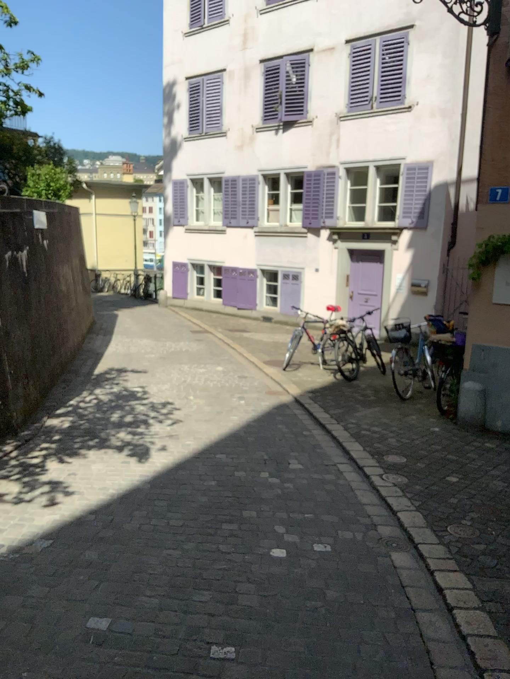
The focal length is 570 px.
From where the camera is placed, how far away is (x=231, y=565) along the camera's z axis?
9.84 ft

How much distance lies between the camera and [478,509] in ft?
12.8

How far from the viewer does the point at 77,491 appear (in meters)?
3.97

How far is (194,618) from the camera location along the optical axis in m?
2.50

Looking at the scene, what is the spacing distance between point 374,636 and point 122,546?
4.69 ft

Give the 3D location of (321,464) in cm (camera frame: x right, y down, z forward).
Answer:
(55, 108, 482)

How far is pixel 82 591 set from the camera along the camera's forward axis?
2.66 m

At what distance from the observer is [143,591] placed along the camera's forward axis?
269 centimetres

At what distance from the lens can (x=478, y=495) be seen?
414 centimetres

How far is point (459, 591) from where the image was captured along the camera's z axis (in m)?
2.82

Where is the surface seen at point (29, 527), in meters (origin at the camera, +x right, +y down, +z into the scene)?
(-1.33, 1.12, 3.33)

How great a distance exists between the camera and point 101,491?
399 centimetres

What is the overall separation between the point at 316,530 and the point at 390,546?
0.46 meters

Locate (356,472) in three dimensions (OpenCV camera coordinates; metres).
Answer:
(0.82, 1.10, 4.64)
